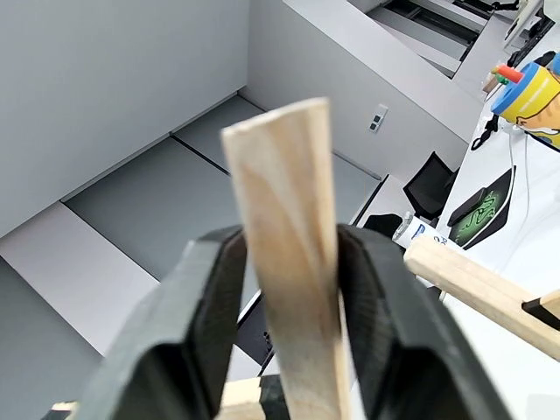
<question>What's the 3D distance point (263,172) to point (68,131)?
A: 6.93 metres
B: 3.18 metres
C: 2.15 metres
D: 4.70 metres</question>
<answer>C</answer>
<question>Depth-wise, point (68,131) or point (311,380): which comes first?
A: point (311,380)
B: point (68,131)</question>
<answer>A</answer>
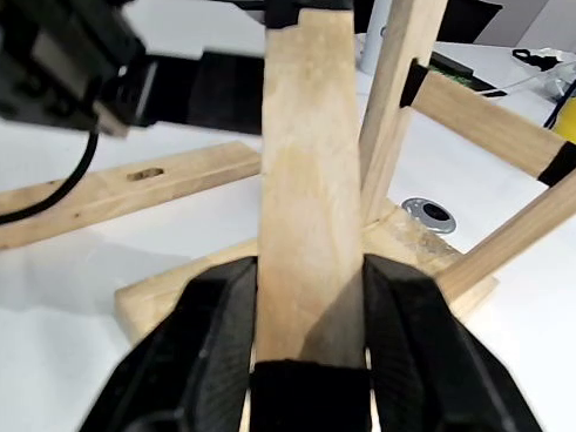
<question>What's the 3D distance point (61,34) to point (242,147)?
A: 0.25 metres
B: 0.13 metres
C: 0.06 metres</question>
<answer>A</answer>
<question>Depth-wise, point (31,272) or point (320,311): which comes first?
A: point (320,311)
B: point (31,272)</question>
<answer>A</answer>
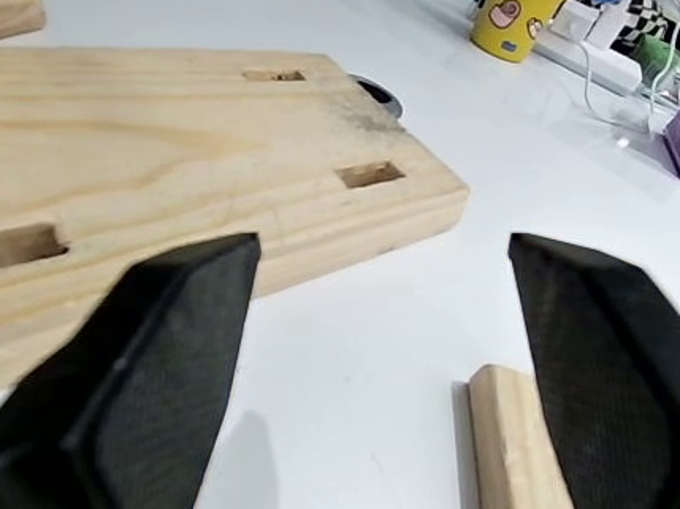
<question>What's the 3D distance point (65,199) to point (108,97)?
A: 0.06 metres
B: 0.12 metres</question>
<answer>A</answer>
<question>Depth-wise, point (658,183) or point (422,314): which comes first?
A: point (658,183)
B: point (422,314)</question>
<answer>B</answer>
